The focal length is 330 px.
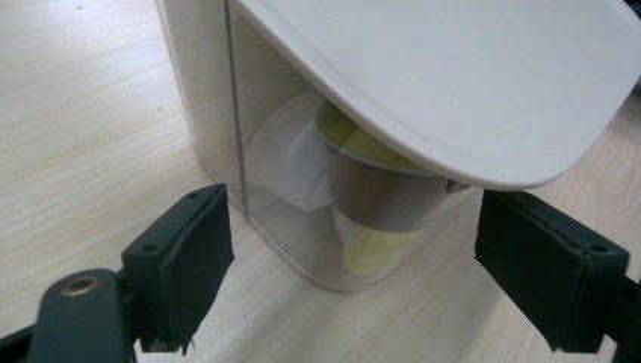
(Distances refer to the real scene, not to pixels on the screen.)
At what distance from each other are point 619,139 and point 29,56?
459mm

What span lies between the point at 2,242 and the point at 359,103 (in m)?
0.180

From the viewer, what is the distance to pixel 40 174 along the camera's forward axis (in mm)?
174

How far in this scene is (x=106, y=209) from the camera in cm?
16.9

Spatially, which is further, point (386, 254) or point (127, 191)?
point (127, 191)

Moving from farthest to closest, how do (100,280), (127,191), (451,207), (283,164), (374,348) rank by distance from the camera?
(451,207) → (127,191) → (374,348) → (283,164) → (100,280)

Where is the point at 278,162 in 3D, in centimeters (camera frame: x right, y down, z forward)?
(-1.7, -0.8, 13.1)

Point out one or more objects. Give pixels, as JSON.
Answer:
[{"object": "clear wall", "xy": [269, 192]}, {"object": "lid", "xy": [455, 83]}]

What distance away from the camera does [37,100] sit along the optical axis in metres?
0.202

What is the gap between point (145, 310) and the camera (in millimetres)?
65

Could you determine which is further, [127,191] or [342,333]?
[127,191]

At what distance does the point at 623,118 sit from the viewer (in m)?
0.297

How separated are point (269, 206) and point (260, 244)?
2.8 cm

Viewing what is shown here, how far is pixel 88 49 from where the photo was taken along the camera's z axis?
0.779 feet

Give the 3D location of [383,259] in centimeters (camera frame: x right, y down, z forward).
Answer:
(2.9, 3.6, 15.4)

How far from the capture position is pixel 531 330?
0.556 feet

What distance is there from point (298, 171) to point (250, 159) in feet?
0.069

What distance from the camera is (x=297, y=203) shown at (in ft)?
0.474
